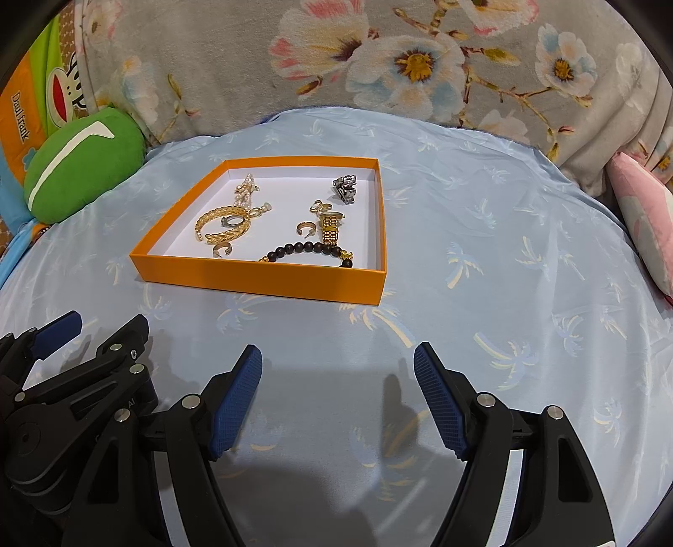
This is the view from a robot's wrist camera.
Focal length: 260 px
**Question:** So how far away from us is pixel x=339, y=287 in this picture, in centimetres? Leave out the unit.
**Answer:** 16.6

**Question:** So how far away from us is pixel x=298, y=236 in this picture, in centimetres? Leave out the unit.
**Answer:** 23.0

**Question:** So how far away from us is pixel x=244, y=386 in this picture, in centimetres? Leave out the unit.
**Answer:** 9.1

**Question:** So how far away from us is pixel x=436, y=238 in this picture, in centimetres? Leave out the unit.
**Answer:** 23.1

**Question:** So how far away from us is pixel x=334, y=376 in this picture, in centimetres? Leave out the unit.
**Answer:** 13.9

**Question:** So how far away from us is pixel x=332, y=61 in this picture, in centimetres? Leave out the unit.
**Answer:** 33.3

**Question:** Is the separation between pixel x=192, y=364 and the camera under 9 cm? Reply YES or NO.
**Answer:** NO

